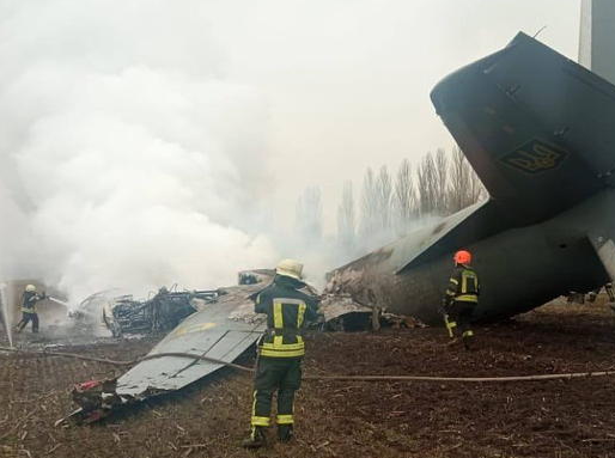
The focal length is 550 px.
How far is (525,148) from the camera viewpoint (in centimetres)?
795

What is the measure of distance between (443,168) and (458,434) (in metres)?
33.4

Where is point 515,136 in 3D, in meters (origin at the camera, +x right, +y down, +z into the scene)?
(2.99, -1.32, 7.80)

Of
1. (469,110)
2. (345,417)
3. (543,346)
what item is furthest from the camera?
(543,346)

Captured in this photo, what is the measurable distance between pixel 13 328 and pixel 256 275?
1086 centimetres

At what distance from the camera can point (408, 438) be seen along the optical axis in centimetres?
516

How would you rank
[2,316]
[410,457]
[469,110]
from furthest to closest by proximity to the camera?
[2,316], [469,110], [410,457]

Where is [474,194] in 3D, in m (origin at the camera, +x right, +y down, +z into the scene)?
(10.76, -2.22, 34.87)

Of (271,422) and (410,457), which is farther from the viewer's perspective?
(271,422)

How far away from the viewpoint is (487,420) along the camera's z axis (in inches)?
216

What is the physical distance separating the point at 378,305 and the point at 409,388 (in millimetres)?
5730

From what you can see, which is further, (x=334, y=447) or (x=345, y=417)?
(x=345, y=417)

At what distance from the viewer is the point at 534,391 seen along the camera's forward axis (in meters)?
6.33

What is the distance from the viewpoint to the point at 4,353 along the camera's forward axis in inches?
502

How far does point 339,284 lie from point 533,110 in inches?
321

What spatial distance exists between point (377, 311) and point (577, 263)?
456 cm

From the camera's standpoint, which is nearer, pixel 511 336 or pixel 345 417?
pixel 345 417

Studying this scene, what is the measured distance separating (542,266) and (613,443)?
208 inches

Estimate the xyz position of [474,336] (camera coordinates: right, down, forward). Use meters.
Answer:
(3.20, 2.06, 10.25)

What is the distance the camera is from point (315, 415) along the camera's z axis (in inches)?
242

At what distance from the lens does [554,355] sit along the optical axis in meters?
8.29

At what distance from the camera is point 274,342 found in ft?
17.9

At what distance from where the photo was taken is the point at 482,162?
28.5 feet
